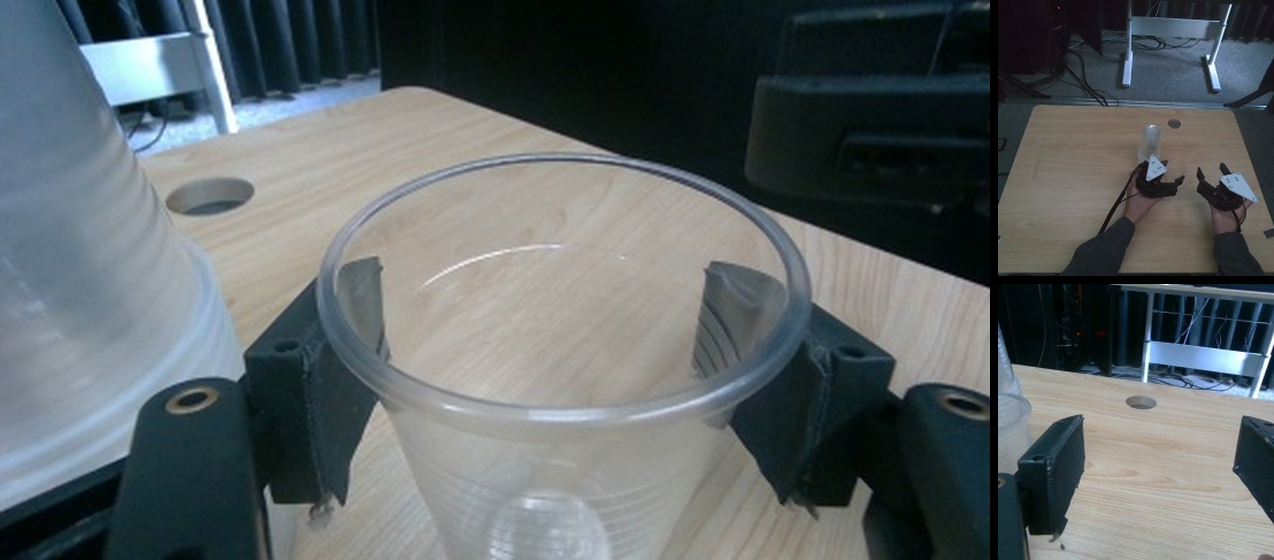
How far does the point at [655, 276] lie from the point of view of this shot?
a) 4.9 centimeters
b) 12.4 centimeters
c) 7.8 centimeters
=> b
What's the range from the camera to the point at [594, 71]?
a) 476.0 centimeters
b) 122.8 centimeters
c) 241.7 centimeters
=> b
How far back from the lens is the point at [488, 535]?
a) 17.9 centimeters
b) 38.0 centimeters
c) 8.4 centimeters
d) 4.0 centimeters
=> c
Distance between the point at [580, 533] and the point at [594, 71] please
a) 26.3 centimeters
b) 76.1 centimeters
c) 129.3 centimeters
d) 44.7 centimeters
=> c
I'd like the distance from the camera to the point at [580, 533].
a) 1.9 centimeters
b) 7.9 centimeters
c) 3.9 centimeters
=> b
